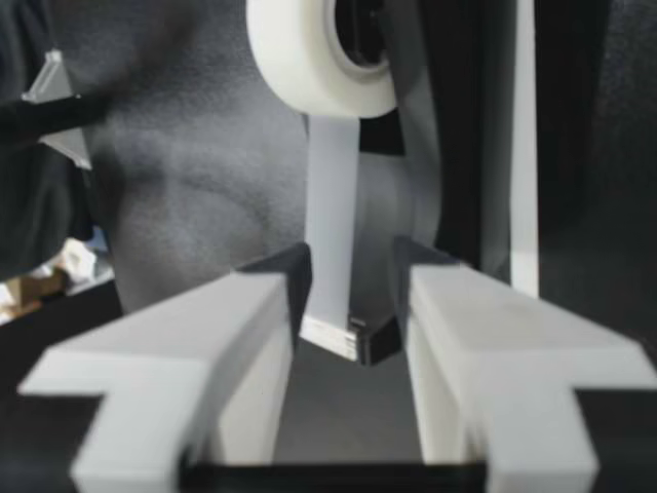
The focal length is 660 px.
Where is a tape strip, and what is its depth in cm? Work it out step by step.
Location: (331, 195)
Opposite edges: (329, 349), (330, 118)
Apparent span = √((330 - 329)² + (349 - 118)²) = 231 px
Real span ≈ 6.5 cm
Depth = focal length × real span / apparent span = 660 × 6.5 / 231 = 18.6 cm
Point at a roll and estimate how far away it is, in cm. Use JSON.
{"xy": [323, 52], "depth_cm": 15.6}
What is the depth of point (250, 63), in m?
0.27
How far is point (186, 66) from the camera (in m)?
0.31
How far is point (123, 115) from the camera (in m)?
0.37
